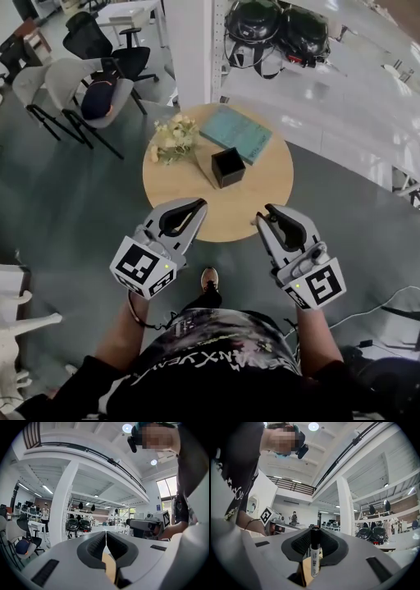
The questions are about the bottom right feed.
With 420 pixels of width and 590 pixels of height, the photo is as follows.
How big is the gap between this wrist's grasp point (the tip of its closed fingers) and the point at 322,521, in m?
5.76

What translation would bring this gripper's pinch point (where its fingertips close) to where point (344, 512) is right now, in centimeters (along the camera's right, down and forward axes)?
(62.0, 9.4, 84.3)

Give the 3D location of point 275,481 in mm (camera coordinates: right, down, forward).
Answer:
(-2942, -1738, 2767)

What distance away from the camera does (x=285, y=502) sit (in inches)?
148.13

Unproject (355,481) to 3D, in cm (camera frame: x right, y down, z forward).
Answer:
(153.4, -94.6, 150.3)

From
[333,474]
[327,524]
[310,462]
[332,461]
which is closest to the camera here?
[333,474]

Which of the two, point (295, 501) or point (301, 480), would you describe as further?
point (301, 480)

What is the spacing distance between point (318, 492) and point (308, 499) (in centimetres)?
99.4

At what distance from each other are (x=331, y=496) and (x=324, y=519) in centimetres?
364.3

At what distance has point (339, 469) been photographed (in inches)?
50.33

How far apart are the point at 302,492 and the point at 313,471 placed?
3099 millimetres

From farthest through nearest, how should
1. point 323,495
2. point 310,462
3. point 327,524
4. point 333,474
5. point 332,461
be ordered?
point 327,524 > point 310,462 > point 332,461 > point 323,495 > point 333,474

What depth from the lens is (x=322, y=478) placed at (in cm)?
285.3

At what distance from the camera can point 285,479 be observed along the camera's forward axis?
9.990ft

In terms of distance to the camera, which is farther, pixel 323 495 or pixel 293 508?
pixel 293 508

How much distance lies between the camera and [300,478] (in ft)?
18.90

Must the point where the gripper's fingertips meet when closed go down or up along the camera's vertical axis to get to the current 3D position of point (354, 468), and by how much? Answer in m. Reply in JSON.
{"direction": "up", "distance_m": 0.975}

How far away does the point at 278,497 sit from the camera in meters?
3.59

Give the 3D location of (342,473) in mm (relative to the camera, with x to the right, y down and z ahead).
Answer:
(744, -895, 1133)

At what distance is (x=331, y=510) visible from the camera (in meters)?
5.67

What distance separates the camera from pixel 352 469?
0.91 metres

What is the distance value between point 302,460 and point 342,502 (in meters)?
5.19

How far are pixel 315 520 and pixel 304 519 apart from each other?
1.03m

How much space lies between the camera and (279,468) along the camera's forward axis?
13.729 ft

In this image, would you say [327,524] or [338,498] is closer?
[338,498]

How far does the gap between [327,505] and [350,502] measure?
2.98 m

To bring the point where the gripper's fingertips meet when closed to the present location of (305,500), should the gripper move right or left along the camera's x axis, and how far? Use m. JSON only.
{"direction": "left", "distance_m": 0.662}
